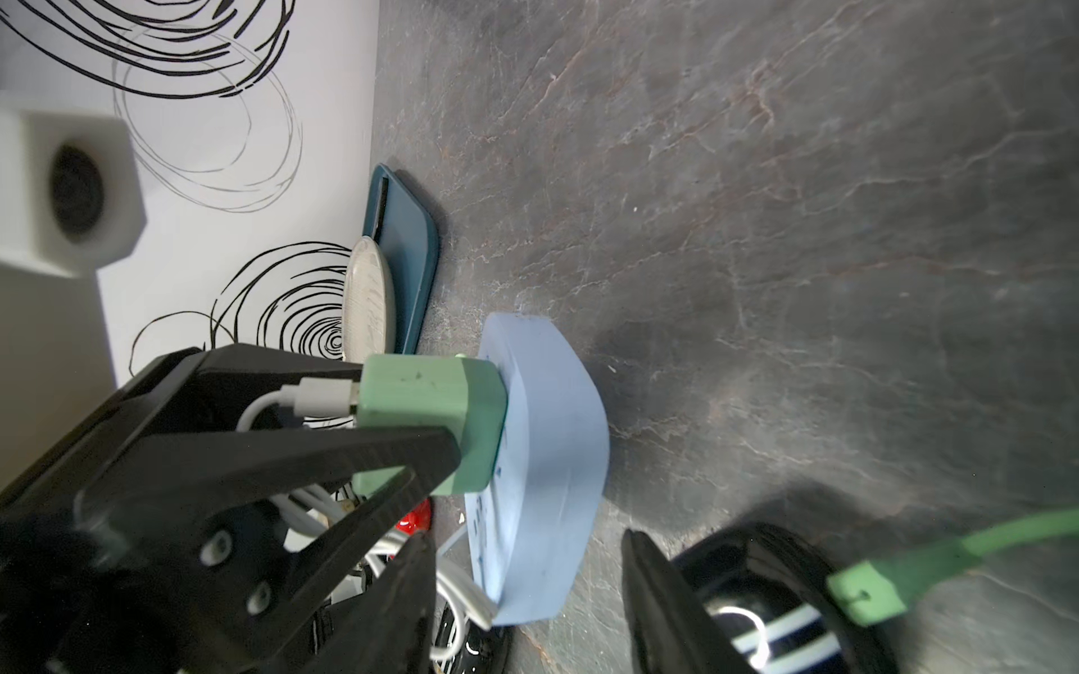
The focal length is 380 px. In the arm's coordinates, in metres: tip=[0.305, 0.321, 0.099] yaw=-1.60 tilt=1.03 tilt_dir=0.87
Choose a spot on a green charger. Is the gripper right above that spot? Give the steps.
Green charger: pixel (426, 397)
Where the gripper would land: (706, 489)
Error right in the image ≈ -0.032 m
Error up in the image ≈ 0.034 m
Image right, in the arm's axes = (cos(yaw), sin(yaw)) = (cos(-1.60), sin(-1.60)) = (-0.029, -1.000)
Image up, in the arm's axes = (-sin(yaw), cos(yaw)) = (1.000, -0.029)
Move = error right × image right + error up × image up = -0.032 × (-0.029, -1.000) + 0.034 × (1.000, -0.029) = (0.035, 0.031) m
New position = tip + move = (0.305, 0.321) + (0.035, 0.031) = (0.340, 0.352) m
Distance to move = √(0.035² + 0.031²) = 0.047 m
Lined up (within 0.02 m)? 0.047 ≥ 0.02, so no
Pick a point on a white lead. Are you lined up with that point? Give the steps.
White lead: pixel (316, 394)
Where the gripper would land: (706, 489)
Error right in the image ≈ -0.055 m
Error up in the image ≈ 0.034 m
Image right, in the arm's axes = (cos(yaw), sin(yaw)) = (cos(-1.60), sin(-1.60)) = (-0.029, -1.000)
Image up, in the arm's axes = (-sin(yaw), cos(yaw)) = (1.000, -0.029)
Move = error right × image right + error up × image up = -0.055 × (-0.029, -1.000) + 0.034 × (1.000, -0.029) = (0.036, 0.054) m
New position = tip + move = (0.305, 0.321) + (0.036, 0.054) = (0.341, 0.375) m
Distance to move = √(0.036² + 0.054²) = 0.065 m
Lined up (within 0.02 m)? 0.065 ≥ 0.02, so no
